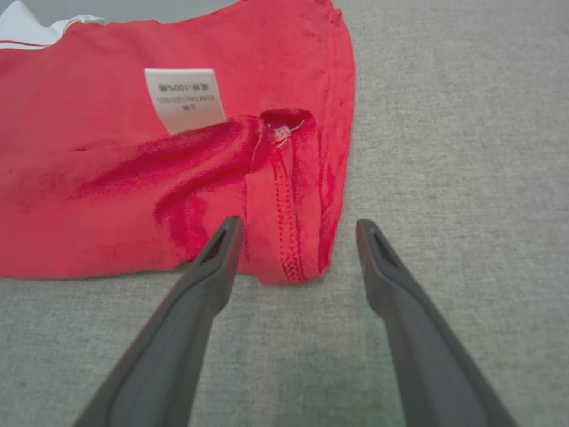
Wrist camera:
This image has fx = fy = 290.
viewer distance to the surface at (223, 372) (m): 0.11
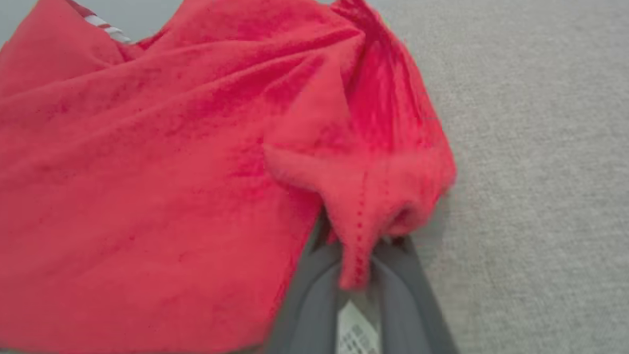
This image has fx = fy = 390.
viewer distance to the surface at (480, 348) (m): 0.11
